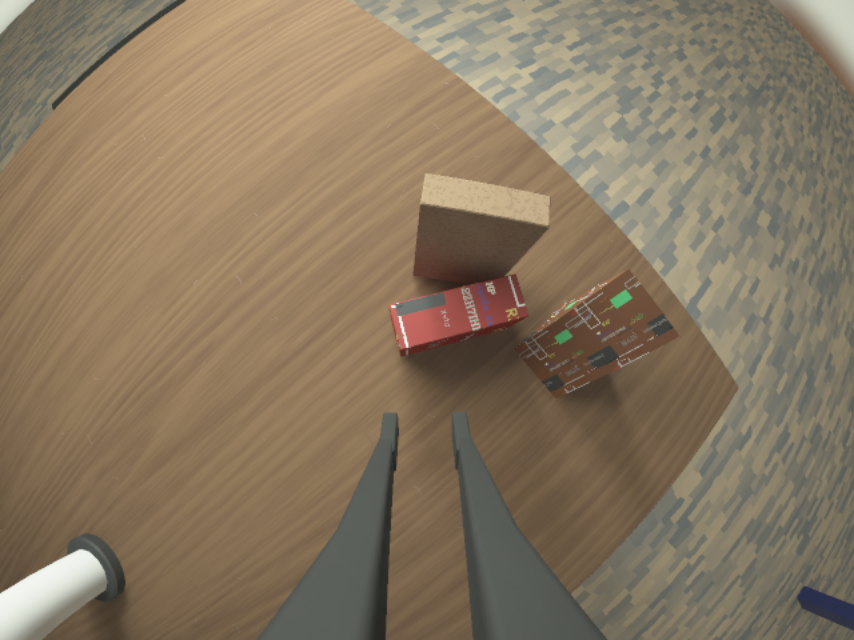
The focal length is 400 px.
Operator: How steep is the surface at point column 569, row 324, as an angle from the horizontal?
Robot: 62°
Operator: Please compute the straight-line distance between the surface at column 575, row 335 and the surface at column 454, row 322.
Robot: 11cm
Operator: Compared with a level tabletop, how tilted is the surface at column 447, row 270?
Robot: 90°
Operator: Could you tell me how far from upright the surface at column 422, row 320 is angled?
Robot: 90°
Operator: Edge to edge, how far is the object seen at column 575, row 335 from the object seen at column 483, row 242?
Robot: 6cm
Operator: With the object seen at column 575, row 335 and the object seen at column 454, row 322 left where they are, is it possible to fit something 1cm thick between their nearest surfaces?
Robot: yes
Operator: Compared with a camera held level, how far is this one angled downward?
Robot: 80°
